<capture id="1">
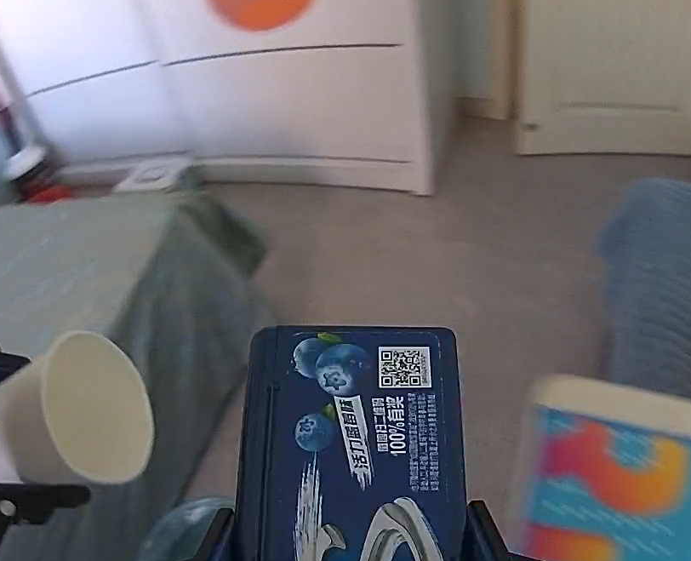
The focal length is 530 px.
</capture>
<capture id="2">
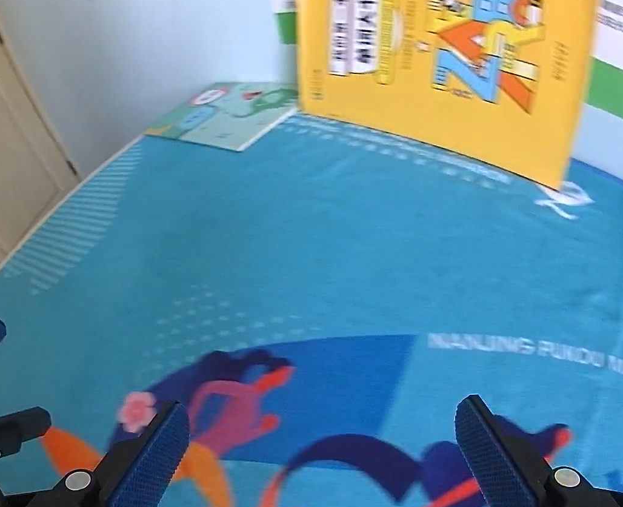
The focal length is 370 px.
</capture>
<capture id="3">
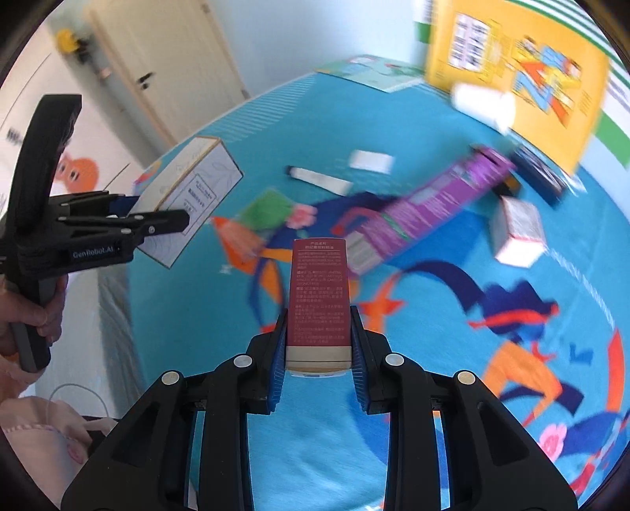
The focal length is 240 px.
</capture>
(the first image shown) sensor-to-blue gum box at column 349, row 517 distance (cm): 10
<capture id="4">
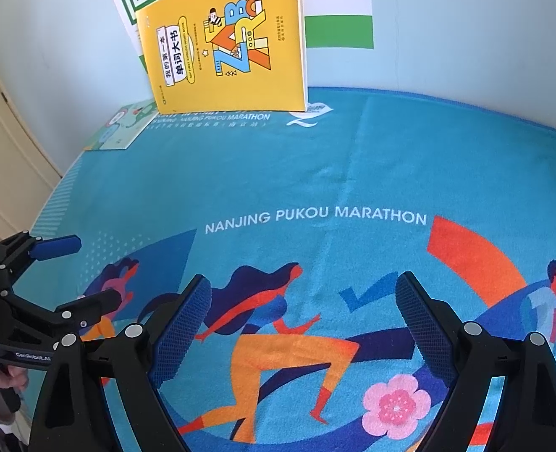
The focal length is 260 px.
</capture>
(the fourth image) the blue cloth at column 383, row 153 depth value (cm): 26
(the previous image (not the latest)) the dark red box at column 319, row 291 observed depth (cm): 11
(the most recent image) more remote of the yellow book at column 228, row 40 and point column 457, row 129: yellow book at column 228, row 40
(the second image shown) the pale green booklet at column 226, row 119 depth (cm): 50
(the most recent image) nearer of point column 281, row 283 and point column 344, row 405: point column 344, row 405
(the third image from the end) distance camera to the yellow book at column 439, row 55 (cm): 32
